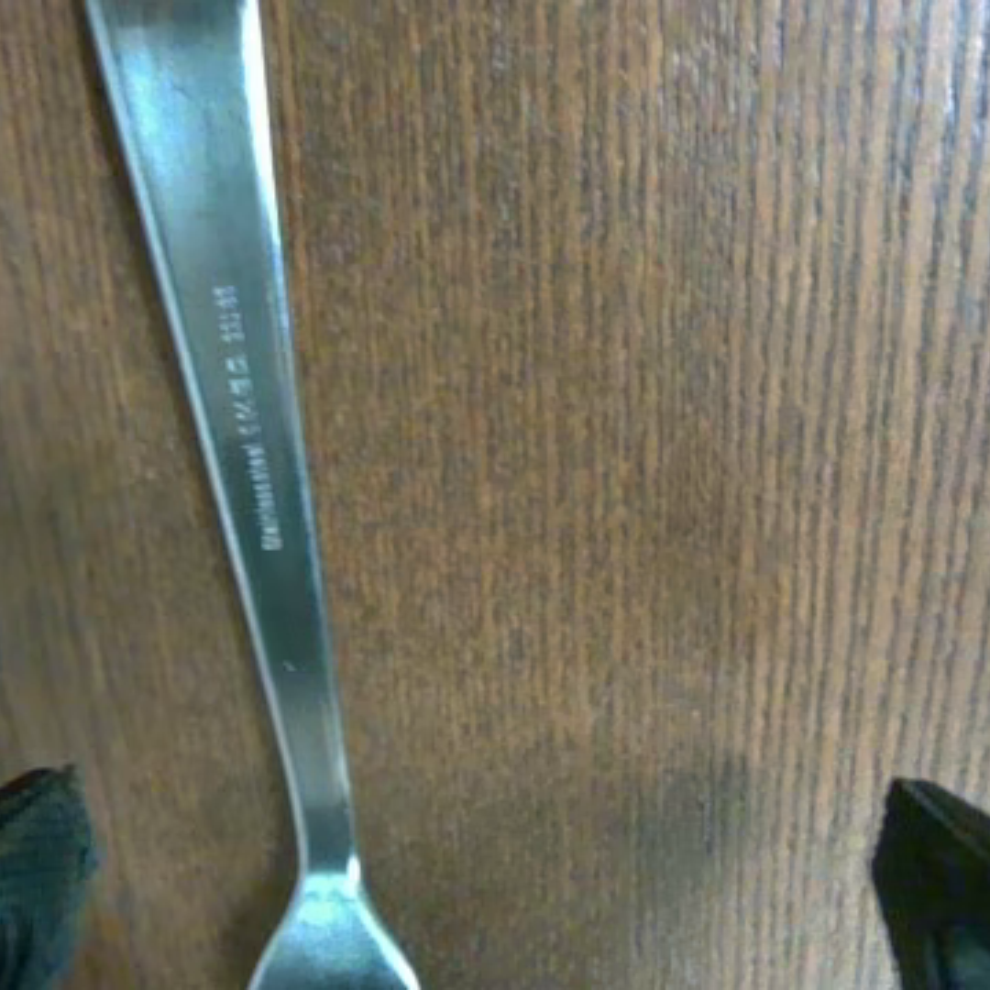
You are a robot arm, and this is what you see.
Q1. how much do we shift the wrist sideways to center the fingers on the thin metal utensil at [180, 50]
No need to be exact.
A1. left: 3 cm

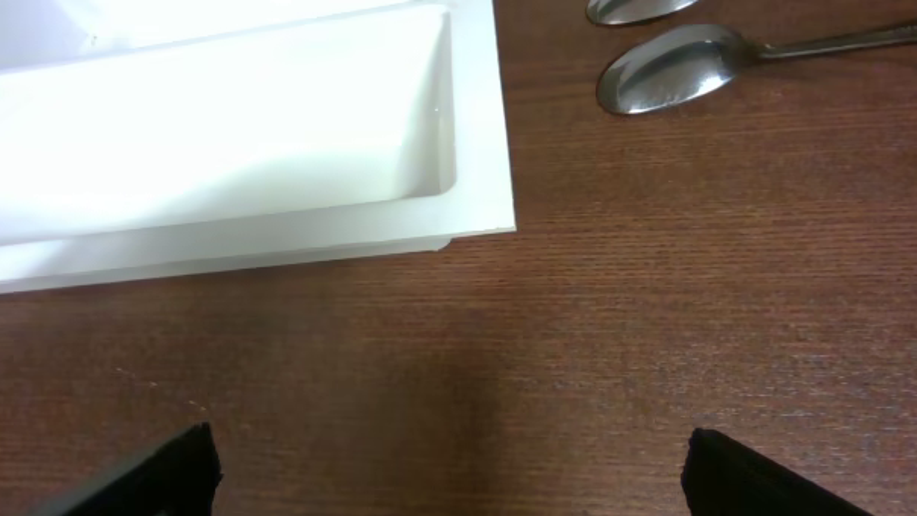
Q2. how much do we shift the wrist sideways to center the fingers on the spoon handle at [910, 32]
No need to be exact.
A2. right: 21 cm

